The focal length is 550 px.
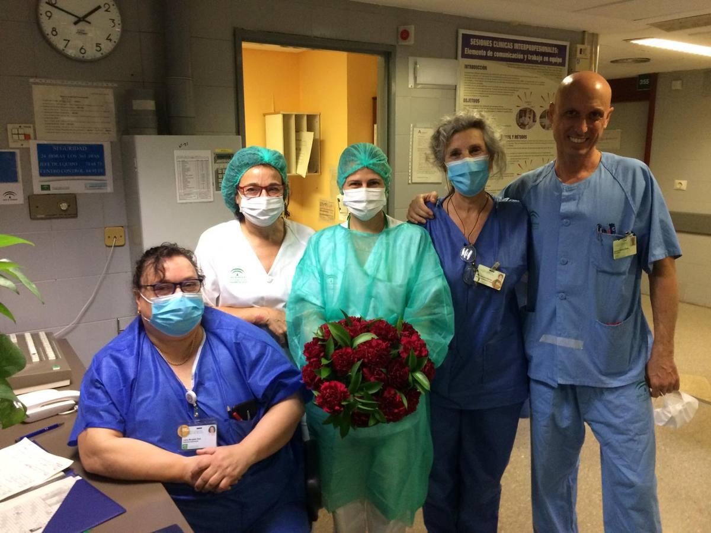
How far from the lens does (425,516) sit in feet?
6.90

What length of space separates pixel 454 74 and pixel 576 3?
2.67ft

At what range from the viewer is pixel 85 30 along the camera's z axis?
255 cm

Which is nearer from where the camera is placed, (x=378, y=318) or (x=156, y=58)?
(x=378, y=318)

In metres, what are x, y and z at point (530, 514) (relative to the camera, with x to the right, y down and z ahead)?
(0.80, 1.13, 2.52)

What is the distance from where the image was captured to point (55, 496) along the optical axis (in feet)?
4.52

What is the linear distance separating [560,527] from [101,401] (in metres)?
1.60

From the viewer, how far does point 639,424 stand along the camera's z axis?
5.82 feet

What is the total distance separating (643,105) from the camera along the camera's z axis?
6.34 metres

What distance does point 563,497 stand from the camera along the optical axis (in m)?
1.98

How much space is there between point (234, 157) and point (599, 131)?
1260 mm

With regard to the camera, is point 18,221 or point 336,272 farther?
point 18,221

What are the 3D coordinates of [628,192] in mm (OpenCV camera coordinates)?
(880, -238, 1784)

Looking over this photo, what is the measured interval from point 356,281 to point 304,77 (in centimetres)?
434

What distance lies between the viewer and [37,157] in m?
2.53

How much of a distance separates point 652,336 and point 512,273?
540 mm

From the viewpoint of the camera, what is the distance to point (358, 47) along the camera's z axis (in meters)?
3.29

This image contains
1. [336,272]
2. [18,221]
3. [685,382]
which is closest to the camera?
[336,272]

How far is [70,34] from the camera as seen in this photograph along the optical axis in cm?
252

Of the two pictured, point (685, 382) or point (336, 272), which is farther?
point (685, 382)

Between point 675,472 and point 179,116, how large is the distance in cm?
311

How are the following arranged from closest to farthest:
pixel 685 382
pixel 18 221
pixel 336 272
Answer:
pixel 336 272
pixel 18 221
pixel 685 382

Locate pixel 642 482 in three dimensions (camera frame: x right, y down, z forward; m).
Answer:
(0.92, 0.70, 1.78)
